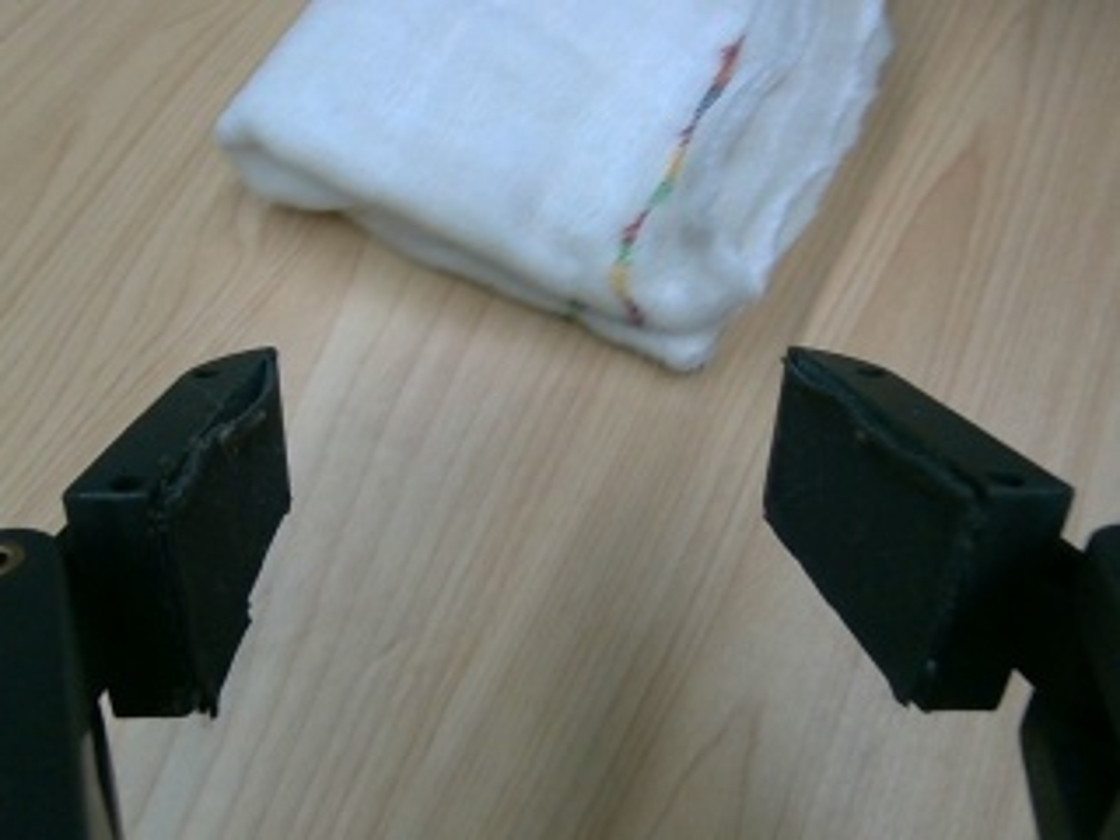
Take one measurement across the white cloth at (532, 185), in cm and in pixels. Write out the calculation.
Real size ~ 14.0 cm
Edges: (246, 185), (824, 185)
Size in pixels = 824 - 246 = 578 px
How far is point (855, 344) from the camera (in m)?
0.164
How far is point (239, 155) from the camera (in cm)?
18.8
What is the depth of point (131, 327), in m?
0.192
